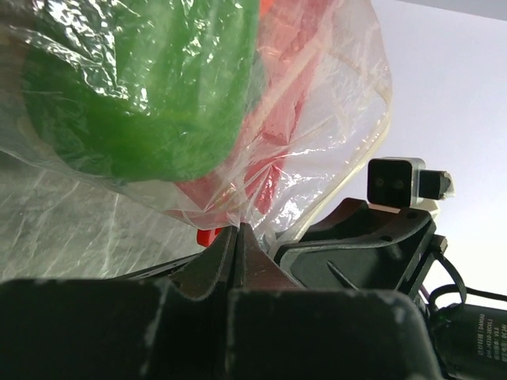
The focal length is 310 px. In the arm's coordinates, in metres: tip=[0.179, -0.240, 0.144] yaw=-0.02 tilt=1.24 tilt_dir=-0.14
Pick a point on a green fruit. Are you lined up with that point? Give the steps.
Green fruit: pixel (136, 90)
Where the gripper would land if it went straight down: (23, 155)
Offset right in the picture ≈ 0.002 m
Offset up in the picture ≈ 0.072 m
Picture right, in the arm's axes = (cos(yaw), sin(yaw)) = (cos(-0.02), sin(-0.02)) = (1.000, -0.020)
Picture up, in the arm's axes = (-sin(yaw), cos(yaw)) = (0.020, 1.000)
Move = offset right × picture right + offset up × picture up = 0.002 × (1.000, -0.020) + 0.072 × (0.020, 1.000) = (0.003, 0.072) m
Goal = tip + move = (0.179, -0.240) + (0.003, 0.072) = (0.182, -0.168) m
Distance to move = √(0.003² + 0.072²) = 0.072 m
Lined up (within 0.02 m)? 0.072 ≥ 0.02, so no
